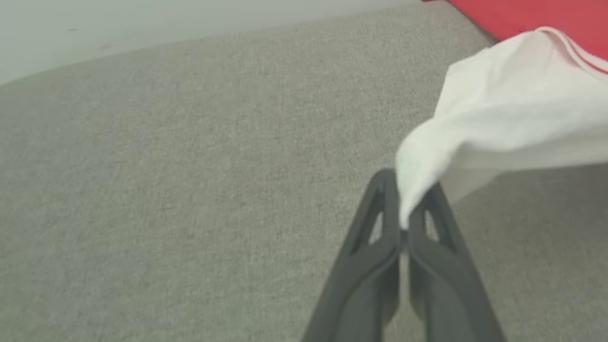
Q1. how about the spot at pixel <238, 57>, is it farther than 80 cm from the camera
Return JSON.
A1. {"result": false}

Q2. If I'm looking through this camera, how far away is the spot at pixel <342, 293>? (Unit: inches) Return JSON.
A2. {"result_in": 2.8}

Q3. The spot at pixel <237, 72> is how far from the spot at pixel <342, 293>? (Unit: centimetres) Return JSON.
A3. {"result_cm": 28.6}

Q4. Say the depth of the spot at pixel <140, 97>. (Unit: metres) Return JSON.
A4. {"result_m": 0.341}

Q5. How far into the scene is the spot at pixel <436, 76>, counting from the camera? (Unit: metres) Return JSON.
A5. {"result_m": 0.276}

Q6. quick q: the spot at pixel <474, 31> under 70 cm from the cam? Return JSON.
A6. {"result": true}

